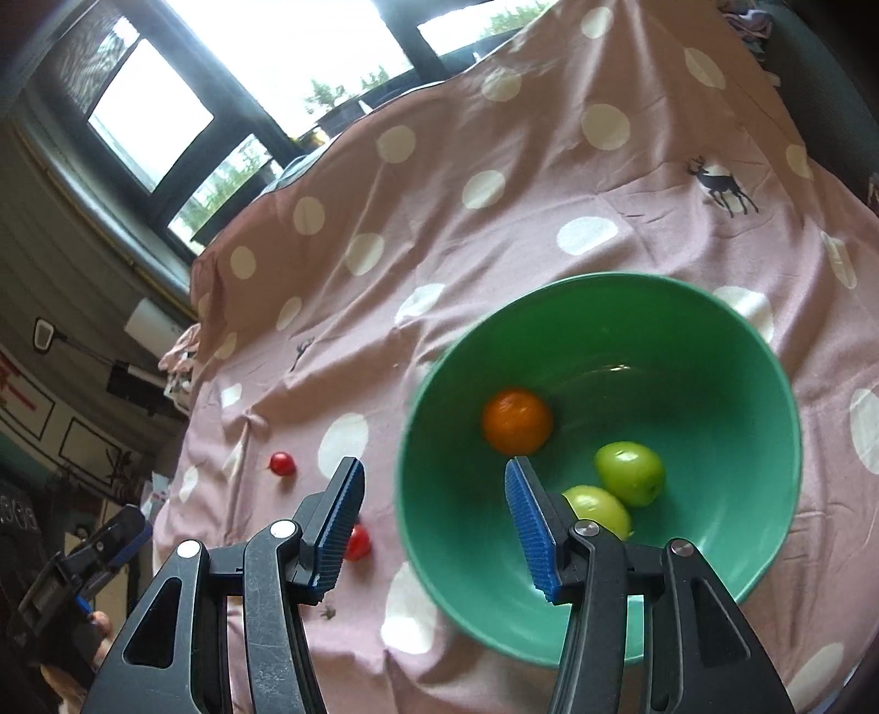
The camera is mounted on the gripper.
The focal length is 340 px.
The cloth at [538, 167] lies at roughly 37.9 centimetres from the camera.
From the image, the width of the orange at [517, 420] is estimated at 4.3 centimetres.
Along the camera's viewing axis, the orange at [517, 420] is 20.4 centimetres out.
